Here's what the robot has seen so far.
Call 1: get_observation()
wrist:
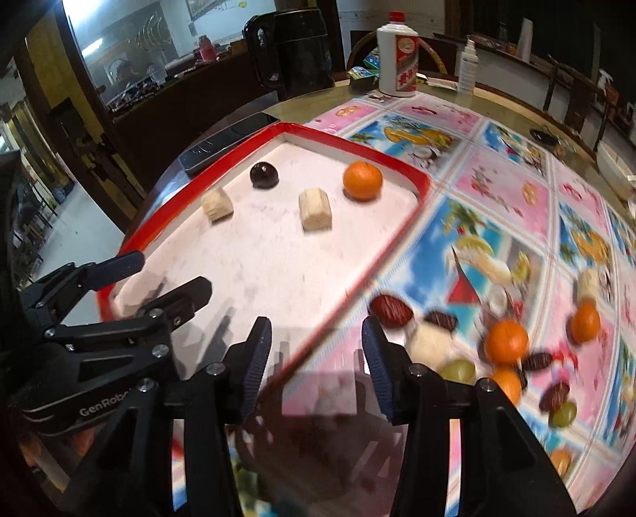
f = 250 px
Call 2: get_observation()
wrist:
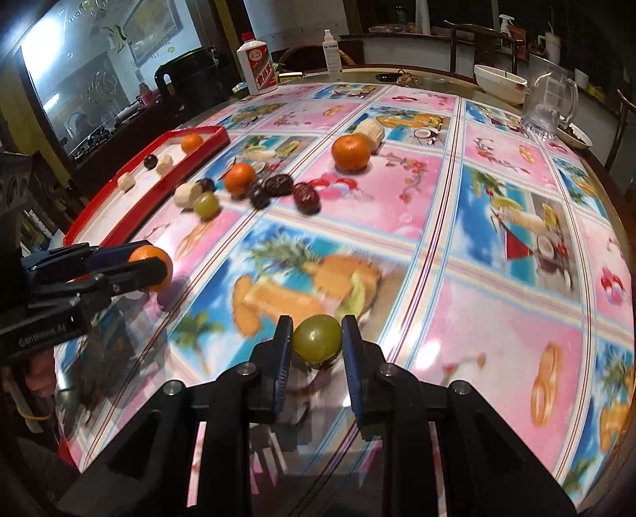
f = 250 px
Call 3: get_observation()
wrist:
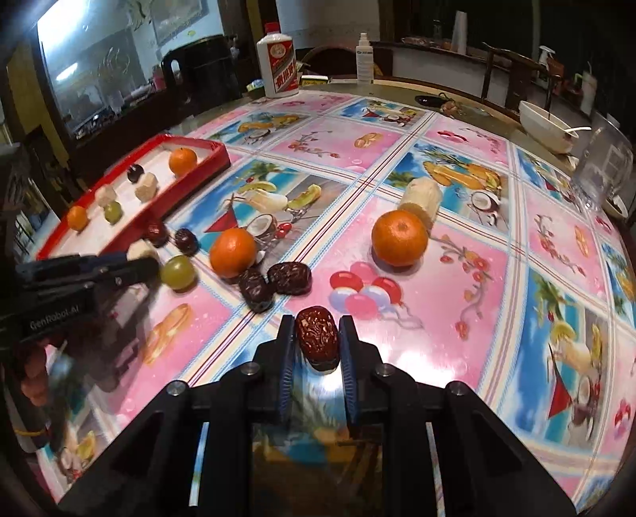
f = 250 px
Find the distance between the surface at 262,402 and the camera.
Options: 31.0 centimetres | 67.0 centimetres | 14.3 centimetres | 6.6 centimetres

6.6 centimetres

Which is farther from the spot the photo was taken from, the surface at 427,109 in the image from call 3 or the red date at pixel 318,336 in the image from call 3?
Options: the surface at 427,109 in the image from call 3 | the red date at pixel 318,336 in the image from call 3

the surface at 427,109 in the image from call 3

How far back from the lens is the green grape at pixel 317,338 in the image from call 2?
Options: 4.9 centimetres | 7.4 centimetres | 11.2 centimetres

11.2 centimetres

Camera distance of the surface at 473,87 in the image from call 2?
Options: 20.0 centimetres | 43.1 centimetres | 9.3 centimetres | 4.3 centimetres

43.1 centimetres

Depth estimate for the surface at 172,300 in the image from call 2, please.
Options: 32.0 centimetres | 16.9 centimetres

16.9 centimetres

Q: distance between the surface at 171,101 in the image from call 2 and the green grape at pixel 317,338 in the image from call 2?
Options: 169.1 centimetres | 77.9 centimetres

77.9 centimetres

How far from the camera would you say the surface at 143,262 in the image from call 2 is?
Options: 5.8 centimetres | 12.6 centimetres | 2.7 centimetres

12.6 centimetres

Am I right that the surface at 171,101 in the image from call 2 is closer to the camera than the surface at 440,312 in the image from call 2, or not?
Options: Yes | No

No

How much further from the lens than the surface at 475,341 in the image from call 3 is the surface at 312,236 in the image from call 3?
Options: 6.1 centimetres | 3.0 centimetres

6.1 centimetres

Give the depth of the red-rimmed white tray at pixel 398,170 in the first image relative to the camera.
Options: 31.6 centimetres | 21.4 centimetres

21.4 centimetres

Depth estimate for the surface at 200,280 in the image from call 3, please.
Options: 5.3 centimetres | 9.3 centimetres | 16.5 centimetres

16.5 centimetres

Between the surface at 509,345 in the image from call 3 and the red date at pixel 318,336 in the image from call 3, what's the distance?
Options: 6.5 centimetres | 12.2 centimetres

12.2 centimetres

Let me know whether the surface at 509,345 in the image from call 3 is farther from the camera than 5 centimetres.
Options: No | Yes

Yes

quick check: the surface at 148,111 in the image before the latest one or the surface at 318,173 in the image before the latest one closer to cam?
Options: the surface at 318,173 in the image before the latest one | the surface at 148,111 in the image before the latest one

the surface at 318,173 in the image before the latest one

